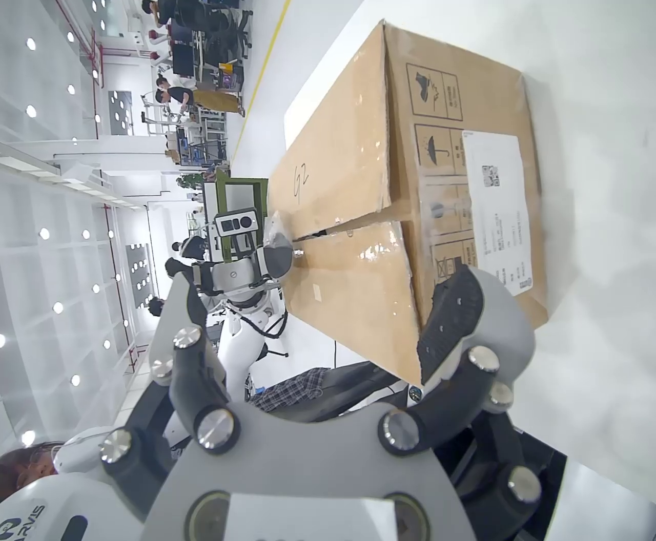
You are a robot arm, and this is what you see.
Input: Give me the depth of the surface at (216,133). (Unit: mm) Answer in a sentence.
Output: Relative to the camera, the surface at (216,133) sits at a depth of 5765 millimetres.
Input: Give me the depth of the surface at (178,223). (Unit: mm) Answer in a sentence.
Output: Relative to the camera, the surface at (178,223) sits at a depth of 6641 millimetres.
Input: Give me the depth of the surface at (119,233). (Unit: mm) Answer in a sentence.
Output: Relative to the camera, the surface at (119,233) sits at a depth of 6633 millimetres.
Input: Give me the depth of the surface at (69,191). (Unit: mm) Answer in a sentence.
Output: Relative to the camera, the surface at (69,191) sits at a depth of 5686 millimetres.
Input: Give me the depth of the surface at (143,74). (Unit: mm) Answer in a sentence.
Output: Relative to the camera, the surface at (143,74) sits at a depth of 5458 millimetres.
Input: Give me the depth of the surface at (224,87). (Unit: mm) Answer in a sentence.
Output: Relative to the camera, the surface at (224,87) sits at a depth of 3925 millimetres.
